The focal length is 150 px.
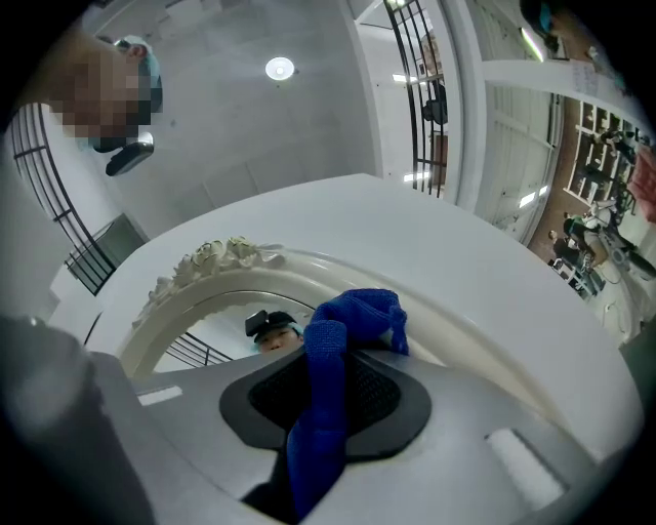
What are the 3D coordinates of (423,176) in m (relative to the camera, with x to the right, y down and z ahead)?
(1.680, -1.546, 2.205)

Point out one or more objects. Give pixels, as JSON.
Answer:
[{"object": "cloth", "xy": [328, 410]}]

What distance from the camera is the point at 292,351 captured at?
85mm

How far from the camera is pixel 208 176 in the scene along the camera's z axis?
8.973ft

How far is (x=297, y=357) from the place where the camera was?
3.16 inches

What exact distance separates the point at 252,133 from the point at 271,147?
18.82 inches

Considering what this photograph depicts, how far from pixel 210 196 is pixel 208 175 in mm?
508

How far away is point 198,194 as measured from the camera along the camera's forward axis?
289.1cm

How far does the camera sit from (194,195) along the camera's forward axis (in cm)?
285.8

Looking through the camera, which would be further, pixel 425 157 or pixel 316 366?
pixel 425 157

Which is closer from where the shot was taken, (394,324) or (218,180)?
(394,324)

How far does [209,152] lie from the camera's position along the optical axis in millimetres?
2376

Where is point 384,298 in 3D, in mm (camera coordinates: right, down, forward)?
(40, 22, 102)

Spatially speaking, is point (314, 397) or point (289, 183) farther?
point (289, 183)

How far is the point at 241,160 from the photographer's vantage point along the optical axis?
2735 mm

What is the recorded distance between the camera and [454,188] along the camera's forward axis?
5.006ft

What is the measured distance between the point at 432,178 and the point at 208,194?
15.306 feet

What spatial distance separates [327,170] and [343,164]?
41.6 cm
